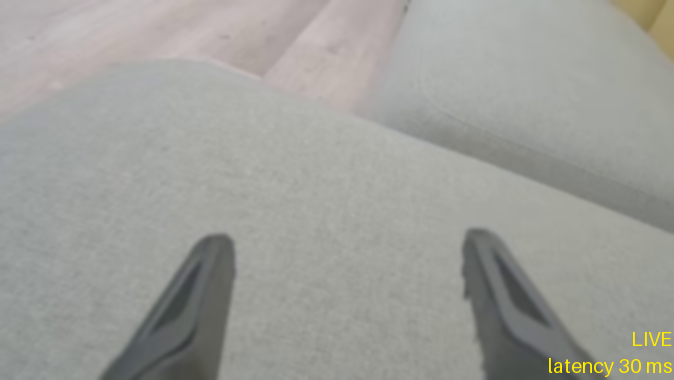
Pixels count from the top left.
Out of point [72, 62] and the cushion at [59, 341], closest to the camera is the cushion at [59, 341].
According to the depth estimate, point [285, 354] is 10 inches from the camera.
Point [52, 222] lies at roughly 11 inches from the camera.
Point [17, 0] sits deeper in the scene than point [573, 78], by 21 inches.
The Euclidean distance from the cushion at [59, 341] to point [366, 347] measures 5 inches.
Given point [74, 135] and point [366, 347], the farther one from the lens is point [74, 135].
